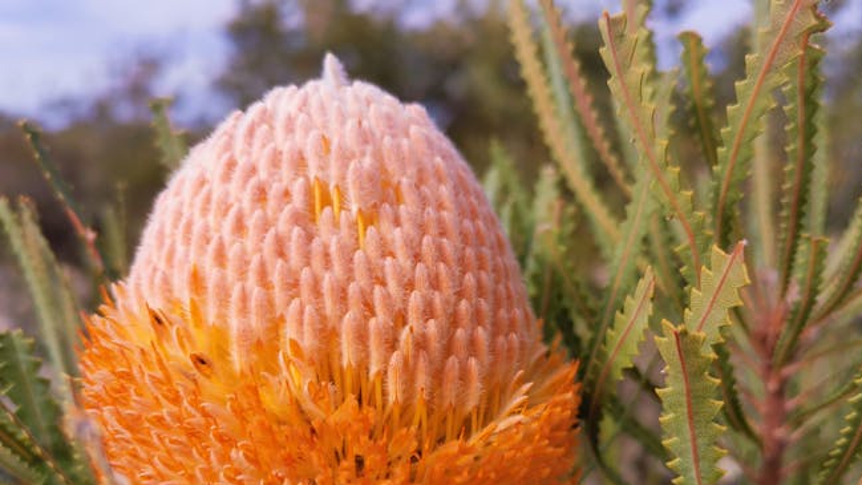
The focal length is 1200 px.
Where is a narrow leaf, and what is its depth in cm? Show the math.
Location: (644, 124)
Opposite edges: (607, 15), (697, 273)
Span in pixels = √((697 - 607)² + (273 - 15)²) = 273 px
Actual span ≈ 5.6 cm
Distance = focal length · actual span / span in pixels = 1200 · 5.6 / 273 = 24.6 cm
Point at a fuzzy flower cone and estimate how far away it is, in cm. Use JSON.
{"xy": [327, 372], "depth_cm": 25.2}
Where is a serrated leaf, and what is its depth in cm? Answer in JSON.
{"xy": [693, 439], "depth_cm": 24.1}
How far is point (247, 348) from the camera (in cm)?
25.0
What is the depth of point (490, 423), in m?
0.257
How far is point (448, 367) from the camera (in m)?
0.251
